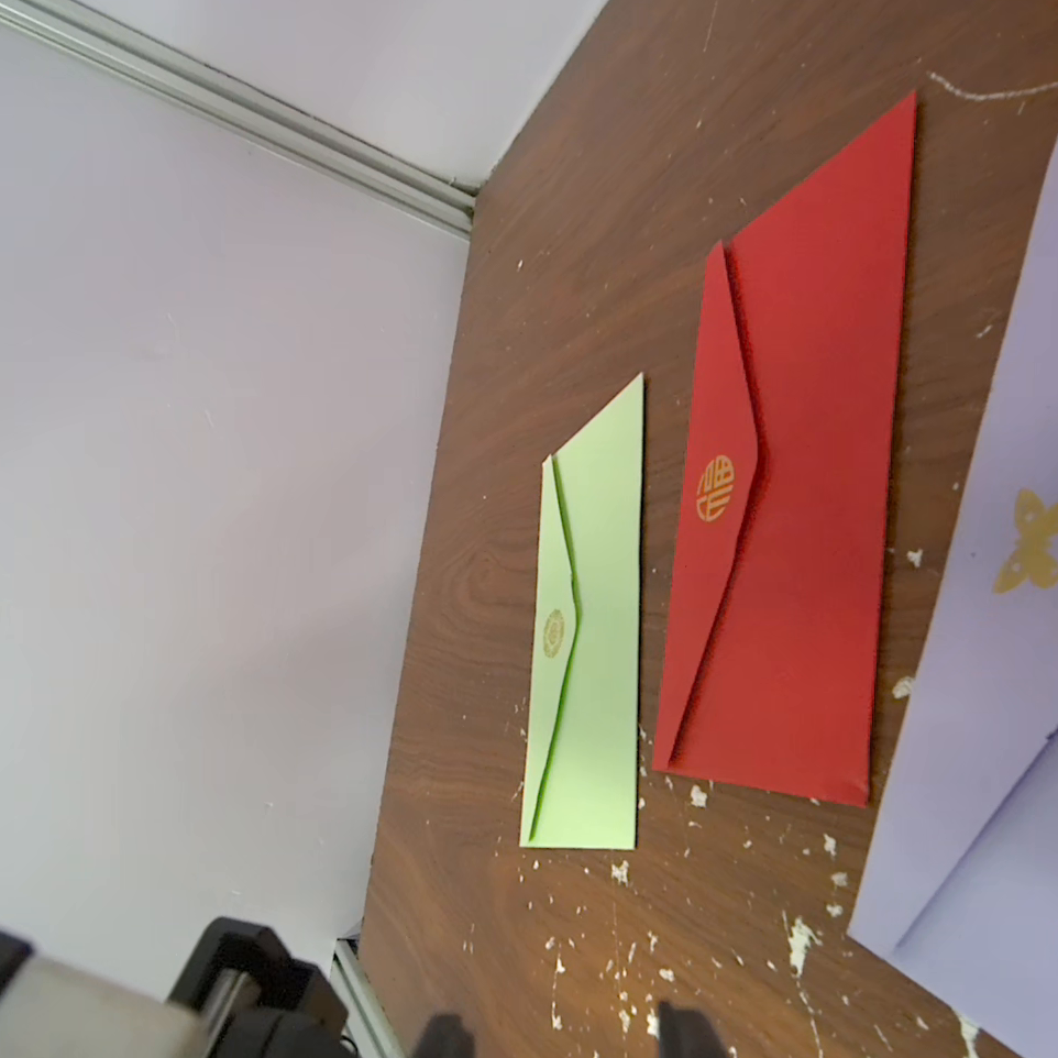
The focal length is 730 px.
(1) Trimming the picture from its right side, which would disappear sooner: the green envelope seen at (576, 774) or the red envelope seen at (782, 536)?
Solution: the red envelope
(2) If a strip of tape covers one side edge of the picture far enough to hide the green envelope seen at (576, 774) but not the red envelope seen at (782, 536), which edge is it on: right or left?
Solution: left
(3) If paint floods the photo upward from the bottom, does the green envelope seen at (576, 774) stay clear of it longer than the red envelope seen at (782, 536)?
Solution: no
